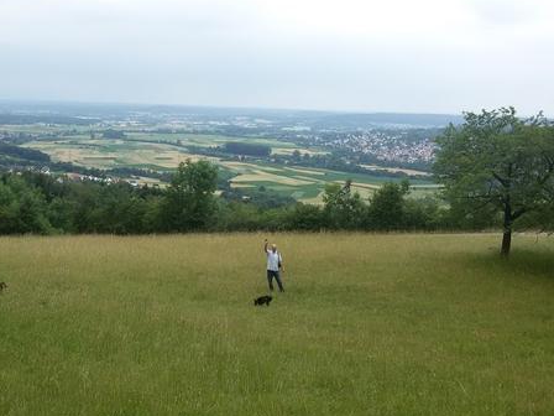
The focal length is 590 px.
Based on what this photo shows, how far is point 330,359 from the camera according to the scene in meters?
9.67

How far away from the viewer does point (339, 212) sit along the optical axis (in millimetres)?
46884

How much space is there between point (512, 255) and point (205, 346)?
54.9 ft

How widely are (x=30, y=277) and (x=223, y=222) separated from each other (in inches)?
1196

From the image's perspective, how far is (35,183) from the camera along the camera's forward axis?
64046 millimetres

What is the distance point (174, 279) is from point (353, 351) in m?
9.02

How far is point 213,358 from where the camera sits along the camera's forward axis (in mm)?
9303

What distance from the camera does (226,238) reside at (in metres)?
28.9

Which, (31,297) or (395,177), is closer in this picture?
(31,297)

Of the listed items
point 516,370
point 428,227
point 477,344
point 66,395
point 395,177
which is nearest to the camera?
point 66,395

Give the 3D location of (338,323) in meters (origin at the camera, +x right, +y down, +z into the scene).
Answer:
(1.33, 2.54, 13.15)

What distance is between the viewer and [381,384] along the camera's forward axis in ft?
27.8

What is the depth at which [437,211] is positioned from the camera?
148ft

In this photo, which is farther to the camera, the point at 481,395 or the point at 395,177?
the point at 395,177

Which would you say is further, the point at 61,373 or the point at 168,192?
the point at 168,192

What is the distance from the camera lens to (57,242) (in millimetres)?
26118

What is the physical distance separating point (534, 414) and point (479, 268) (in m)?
14.2

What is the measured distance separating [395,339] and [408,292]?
577cm

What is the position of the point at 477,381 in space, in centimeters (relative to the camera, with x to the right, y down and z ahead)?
(292, 254, 890)

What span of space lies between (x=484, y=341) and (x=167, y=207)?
36.3 m

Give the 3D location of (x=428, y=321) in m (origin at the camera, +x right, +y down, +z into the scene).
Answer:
(3.42, 2.58, 13.78)

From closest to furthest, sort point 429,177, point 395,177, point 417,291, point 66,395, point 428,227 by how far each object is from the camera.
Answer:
point 66,395
point 417,291
point 429,177
point 428,227
point 395,177

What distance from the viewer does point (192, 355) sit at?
30.8 ft
